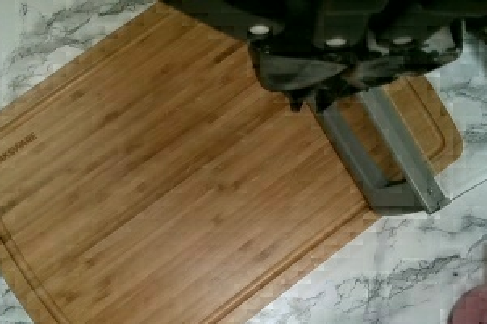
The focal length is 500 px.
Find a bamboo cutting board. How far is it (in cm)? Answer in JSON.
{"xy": [179, 194], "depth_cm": 45.9}
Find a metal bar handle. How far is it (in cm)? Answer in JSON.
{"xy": [403, 152], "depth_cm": 40.0}
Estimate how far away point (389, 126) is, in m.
0.41
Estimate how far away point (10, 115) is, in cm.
46.9
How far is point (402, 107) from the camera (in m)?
0.47
